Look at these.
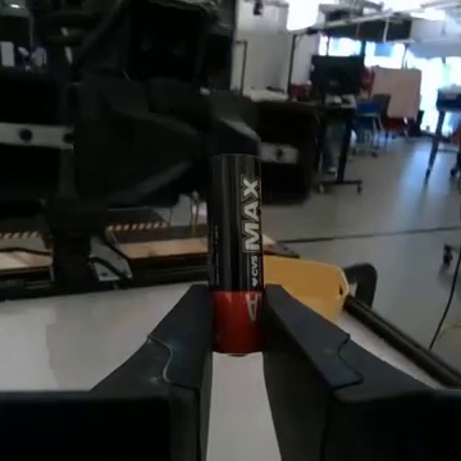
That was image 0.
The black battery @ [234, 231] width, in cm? 1.3
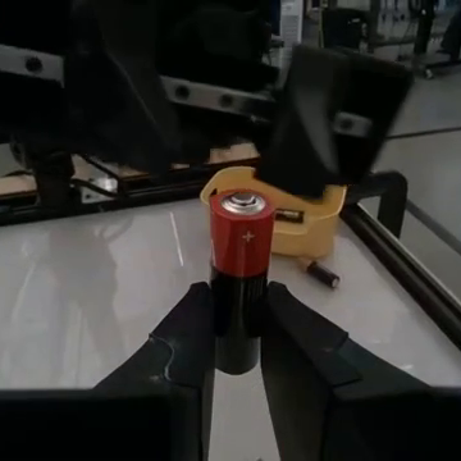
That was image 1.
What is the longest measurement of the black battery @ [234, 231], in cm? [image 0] 4.7
